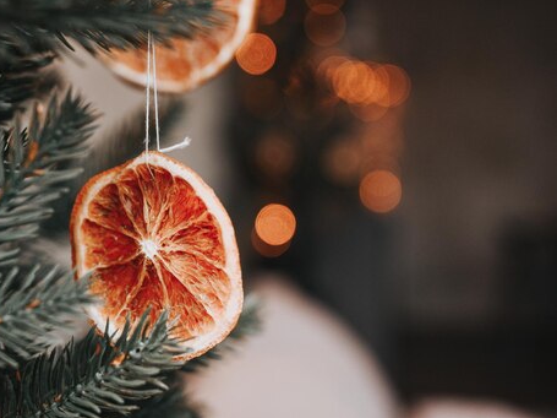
Measured side to side, is the dried fruit ornament seen at [158, 245] larger than 0.02 metres? (Y/N)
Y
Tell me the actual length of the dried fruit ornament seen at [158, 245].
0.098 metres
